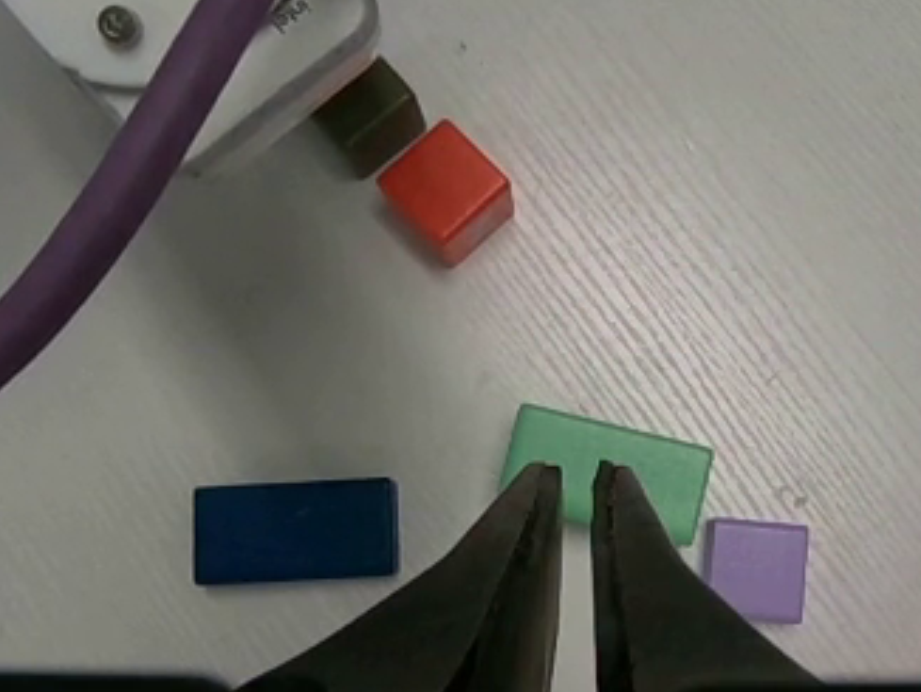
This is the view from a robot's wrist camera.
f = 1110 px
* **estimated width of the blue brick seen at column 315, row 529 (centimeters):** 3
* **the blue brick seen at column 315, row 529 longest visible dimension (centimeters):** 6
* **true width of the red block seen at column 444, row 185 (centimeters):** 3
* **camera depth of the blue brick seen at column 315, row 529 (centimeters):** 33
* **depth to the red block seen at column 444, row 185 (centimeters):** 34
